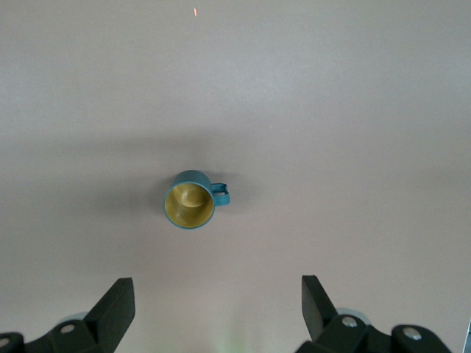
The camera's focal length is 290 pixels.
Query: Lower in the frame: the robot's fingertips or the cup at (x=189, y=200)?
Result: The robot's fingertips.
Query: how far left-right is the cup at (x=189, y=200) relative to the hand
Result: Left by 7.6 cm.
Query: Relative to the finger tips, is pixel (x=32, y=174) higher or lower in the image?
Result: Higher.
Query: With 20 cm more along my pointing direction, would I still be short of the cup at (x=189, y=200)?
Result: Yes.
